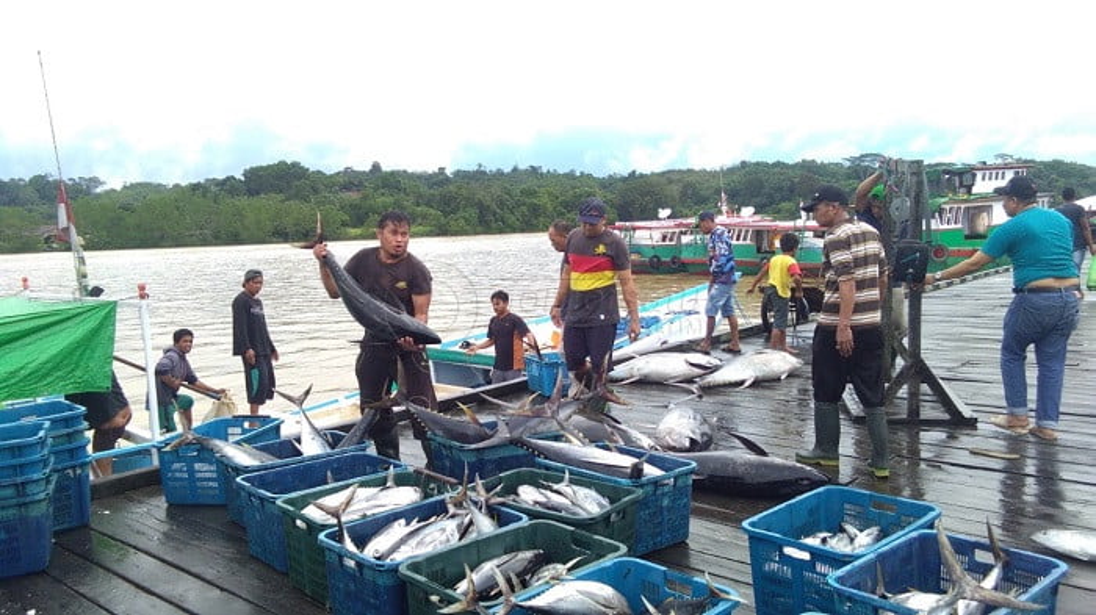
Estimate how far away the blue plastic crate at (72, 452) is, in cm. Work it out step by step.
Opposite edges: (51, 452), (88, 445)
Real size ≈ 21.1 cm
Size in the image = √((88 - 51)² + (452 - 445)²) = 38 px
Focal length ≈ 800 px
Depth = focal length · real size / size in the image = 800 · 21.1 / 38 = 444.2 cm
